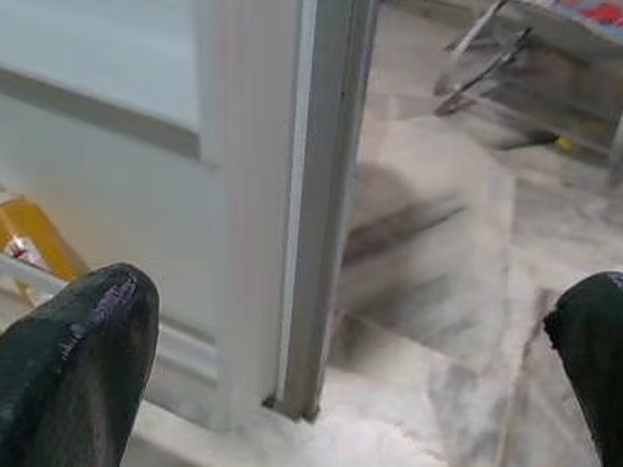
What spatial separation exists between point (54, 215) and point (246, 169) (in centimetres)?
28.8

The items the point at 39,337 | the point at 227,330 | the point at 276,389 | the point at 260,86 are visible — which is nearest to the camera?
the point at 39,337

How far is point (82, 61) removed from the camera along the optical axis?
0.43m

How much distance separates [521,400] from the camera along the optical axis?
1.01 metres

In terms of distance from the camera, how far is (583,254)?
1294 millimetres

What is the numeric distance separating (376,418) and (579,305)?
0.91 meters

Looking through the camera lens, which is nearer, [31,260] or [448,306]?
[31,260]

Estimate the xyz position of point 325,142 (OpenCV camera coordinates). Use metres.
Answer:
(0.010, -0.065, 0.471)

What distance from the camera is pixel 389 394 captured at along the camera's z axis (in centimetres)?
99.9

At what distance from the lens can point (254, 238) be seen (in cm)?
48.8

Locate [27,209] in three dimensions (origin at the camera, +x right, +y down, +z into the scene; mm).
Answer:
(-279, -23, 630)

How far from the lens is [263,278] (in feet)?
1.74

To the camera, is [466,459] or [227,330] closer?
[227,330]

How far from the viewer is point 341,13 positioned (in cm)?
40.8

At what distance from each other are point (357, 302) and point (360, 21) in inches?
30.08

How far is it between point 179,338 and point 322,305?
0.14 metres

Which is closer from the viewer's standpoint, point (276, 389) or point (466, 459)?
point (276, 389)

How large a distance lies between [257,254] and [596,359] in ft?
1.38

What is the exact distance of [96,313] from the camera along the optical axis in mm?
79

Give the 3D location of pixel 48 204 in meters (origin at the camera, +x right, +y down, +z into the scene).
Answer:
(-0.256, -0.027, 0.625)

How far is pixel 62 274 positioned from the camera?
0.63 metres

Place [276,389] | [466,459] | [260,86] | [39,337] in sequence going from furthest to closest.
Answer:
1. [466,459]
2. [276,389]
3. [260,86]
4. [39,337]

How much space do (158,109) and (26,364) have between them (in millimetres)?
362
